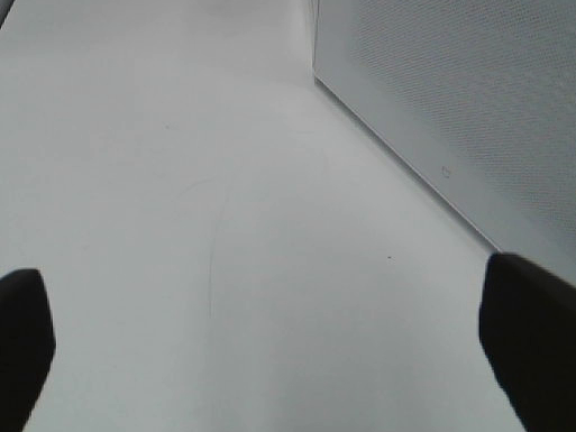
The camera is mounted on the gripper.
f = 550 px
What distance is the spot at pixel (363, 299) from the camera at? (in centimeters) about 40.9 centimeters
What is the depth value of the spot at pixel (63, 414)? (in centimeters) about 35.5 centimeters
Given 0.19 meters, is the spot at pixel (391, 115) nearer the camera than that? no
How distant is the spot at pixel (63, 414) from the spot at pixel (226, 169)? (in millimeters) about 225 millimeters
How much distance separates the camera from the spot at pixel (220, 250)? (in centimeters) about 43.0 centimeters
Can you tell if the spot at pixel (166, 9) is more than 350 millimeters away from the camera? yes
